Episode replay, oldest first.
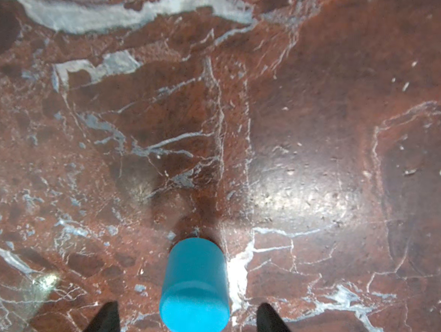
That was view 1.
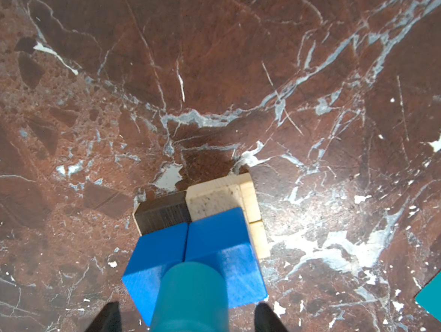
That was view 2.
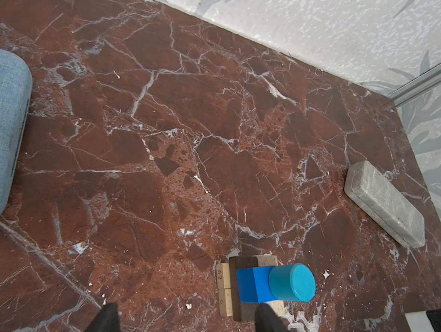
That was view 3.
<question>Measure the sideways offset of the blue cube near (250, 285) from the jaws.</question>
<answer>right by 61 mm</answer>
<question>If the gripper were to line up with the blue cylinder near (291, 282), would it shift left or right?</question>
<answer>right</answer>
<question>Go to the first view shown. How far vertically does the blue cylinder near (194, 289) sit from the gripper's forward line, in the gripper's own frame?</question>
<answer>up by 3 mm</answer>
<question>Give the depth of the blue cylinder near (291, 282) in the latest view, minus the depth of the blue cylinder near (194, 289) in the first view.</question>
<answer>119 mm</answer>
